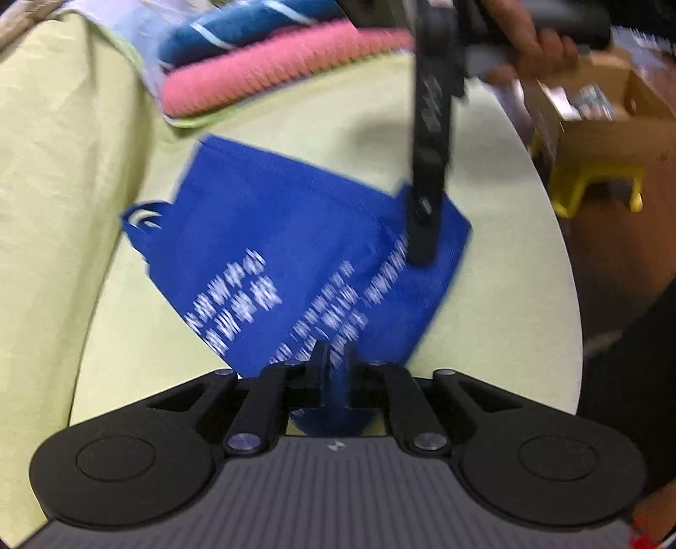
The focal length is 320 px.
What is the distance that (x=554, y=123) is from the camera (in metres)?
0.37

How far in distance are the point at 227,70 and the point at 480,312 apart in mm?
491

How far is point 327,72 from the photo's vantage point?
0.41 meters

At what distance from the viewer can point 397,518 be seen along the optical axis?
4.1 centimetres

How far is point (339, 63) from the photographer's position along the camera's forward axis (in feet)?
1.29

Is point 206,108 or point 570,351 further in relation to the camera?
point 206,108

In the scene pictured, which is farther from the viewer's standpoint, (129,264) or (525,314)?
(129,264)

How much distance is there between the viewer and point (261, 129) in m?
0.38

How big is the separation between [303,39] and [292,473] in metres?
0.50

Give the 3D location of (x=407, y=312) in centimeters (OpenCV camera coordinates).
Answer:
(3.8, 1.9, 17.3)

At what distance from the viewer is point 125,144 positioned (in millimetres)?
383

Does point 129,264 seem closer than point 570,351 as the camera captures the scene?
No

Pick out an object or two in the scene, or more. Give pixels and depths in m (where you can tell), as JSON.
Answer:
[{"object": "cardboard box", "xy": [609, 123]}, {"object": "blue shopping bag", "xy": [295, 253]}, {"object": "yellow stool", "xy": [571, 186], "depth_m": 0.466}, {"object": "pink towel", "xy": [275, 68], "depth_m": 0.394}, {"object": "blue towel", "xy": [249, 25], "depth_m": 0.351}, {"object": "pale green cushion", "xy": [320, 126], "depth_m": 0.331}]

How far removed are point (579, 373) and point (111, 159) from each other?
579mm

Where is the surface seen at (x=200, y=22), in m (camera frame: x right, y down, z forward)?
(-0.231, -0.425, 0.358)

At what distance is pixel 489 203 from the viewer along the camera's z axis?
21.3cm

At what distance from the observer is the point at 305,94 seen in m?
0.39

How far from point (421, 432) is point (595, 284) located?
60.9cm
